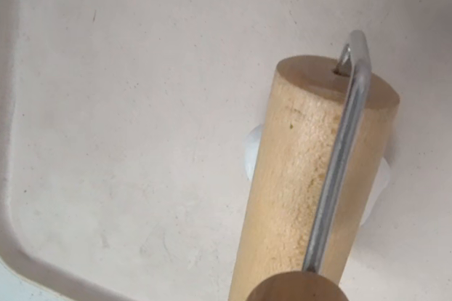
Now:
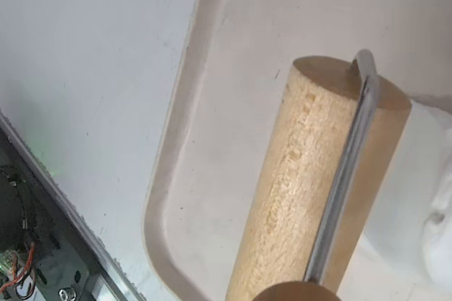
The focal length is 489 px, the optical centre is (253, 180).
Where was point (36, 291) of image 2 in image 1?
out of view
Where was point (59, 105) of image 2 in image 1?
out of view
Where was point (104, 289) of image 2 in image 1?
out of view
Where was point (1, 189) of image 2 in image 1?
out of view
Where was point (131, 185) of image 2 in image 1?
out of view
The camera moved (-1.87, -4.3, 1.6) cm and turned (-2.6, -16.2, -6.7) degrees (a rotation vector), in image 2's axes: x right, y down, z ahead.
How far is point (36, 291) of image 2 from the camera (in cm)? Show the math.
Match in image 1: out of view, so can't triangulate
Depth by eye ≈ 42.3 cm
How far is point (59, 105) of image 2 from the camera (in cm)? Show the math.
Match in image 1: out of view, so can't triangulate
Depth by eye ≈ 36.4 cm
